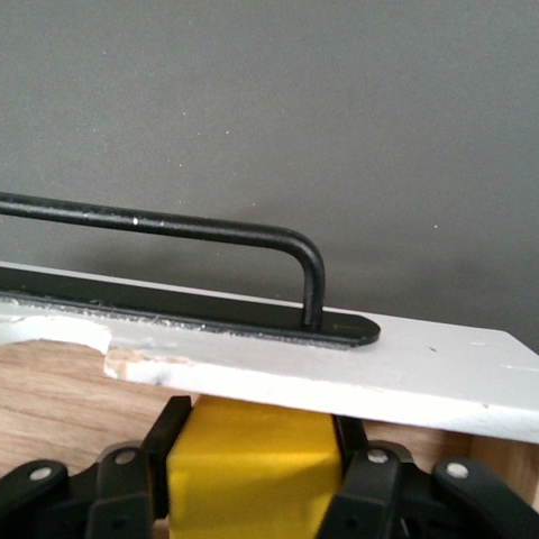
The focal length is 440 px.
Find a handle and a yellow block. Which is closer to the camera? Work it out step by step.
Handle: pixel (284, 240), depth ≈ 14.5 cm
Yellow block: pixel (254, 468), depth ≈ 11.9 cm
Comparison: 11.9 < 14.5
Answer: yellow block
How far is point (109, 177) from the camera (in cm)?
29.7
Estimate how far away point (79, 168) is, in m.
0.297
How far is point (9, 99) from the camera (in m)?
0.291
